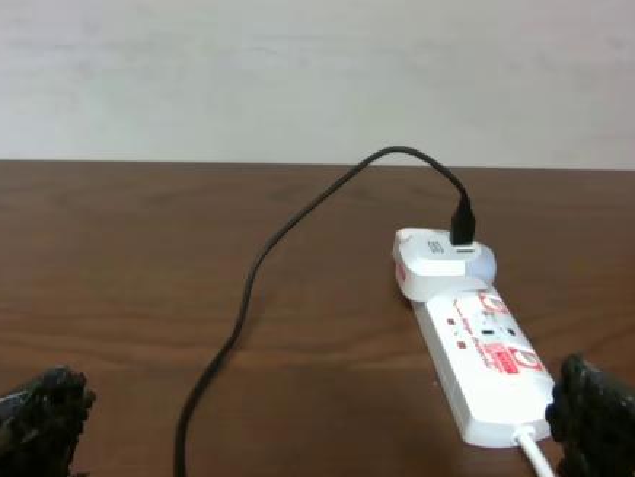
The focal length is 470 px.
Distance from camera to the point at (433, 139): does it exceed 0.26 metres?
Yes.
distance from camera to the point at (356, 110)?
Estimated at 0.586 metres.
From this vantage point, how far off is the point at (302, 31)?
It's roughly 0.532 metres from the lens.
